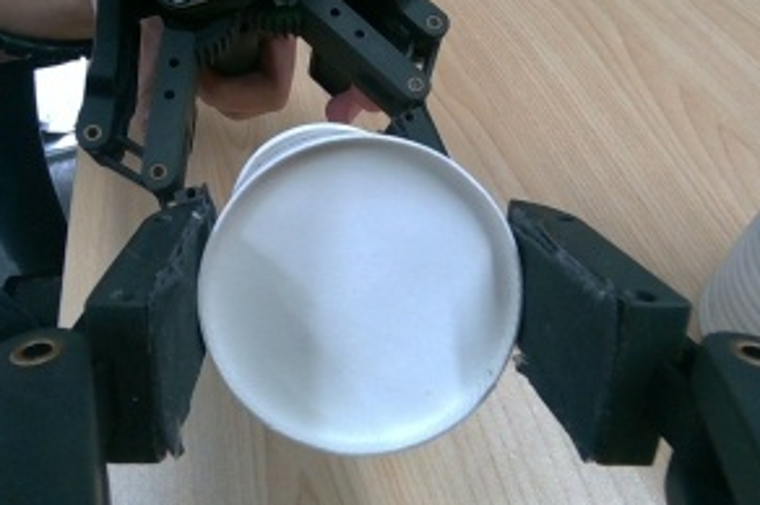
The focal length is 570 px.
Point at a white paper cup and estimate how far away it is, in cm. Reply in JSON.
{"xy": [363, 277], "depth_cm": 8.5}
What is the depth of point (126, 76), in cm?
16.9
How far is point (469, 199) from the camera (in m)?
0.086
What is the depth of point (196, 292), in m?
0.086
